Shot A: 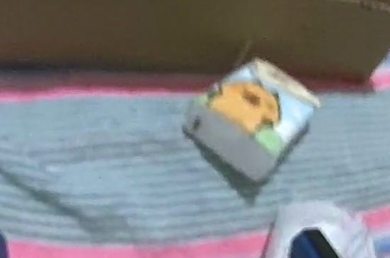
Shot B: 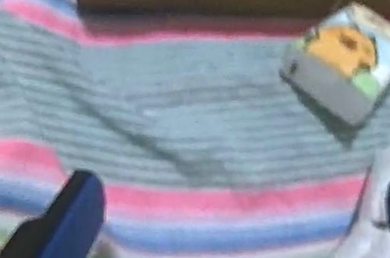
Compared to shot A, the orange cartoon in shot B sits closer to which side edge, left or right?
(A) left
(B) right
B
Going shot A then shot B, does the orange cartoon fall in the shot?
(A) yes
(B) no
B
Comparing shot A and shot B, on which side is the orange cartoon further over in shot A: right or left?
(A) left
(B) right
A
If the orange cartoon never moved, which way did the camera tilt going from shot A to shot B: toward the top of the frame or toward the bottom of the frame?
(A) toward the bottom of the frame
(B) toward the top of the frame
A
